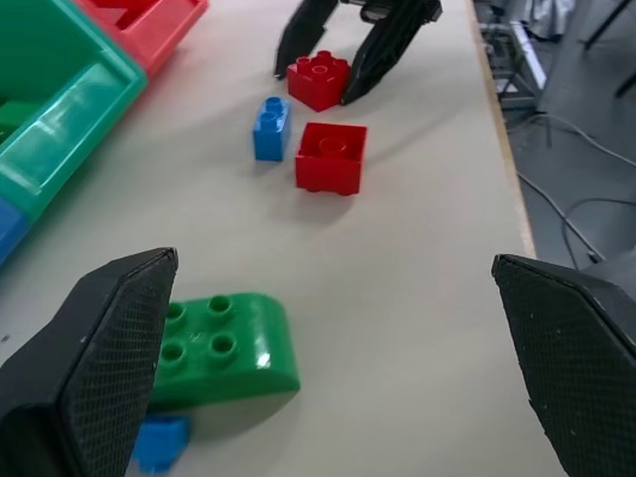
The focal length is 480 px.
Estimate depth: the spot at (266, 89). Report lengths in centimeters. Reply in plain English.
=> The depth of the spot at (266, 89) is 30.5 cm.
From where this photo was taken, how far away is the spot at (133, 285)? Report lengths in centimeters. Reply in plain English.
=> The spot at (133, 285) lies at roughly 7.7 cm from the camera.
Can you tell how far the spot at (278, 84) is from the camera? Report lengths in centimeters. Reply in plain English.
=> The estimated depth of the spot at (278, 84) from the camera is 30.8 cm.
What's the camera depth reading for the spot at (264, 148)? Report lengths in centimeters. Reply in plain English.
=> The camera's distance to the spot at (264, 148) comes out to 24.7 cm.
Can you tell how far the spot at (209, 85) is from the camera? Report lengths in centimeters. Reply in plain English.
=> From the lens, the spot at (209, 85) is about 30.9 cm away.
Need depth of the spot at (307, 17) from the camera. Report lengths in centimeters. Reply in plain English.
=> In camera coordinates, the spot at (307, 17) has a depth of 31.4 cm.
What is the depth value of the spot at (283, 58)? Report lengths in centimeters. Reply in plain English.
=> The spot at (283, 58) is at a depth of 31.3 cm.
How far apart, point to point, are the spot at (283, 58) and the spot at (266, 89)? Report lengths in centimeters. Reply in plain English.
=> In the real scene, the spot at (283, 58) and the spot at (266, 89) are separated by 2.7 cm, point to point.
